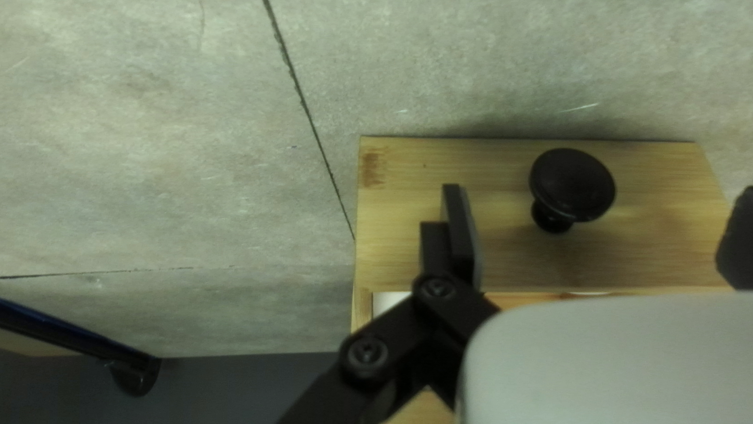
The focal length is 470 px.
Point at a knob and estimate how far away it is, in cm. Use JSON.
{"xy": [573, 184], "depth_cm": 16.6}
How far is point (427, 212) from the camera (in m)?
0.18
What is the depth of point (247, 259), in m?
0.33
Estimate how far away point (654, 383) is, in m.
0.07
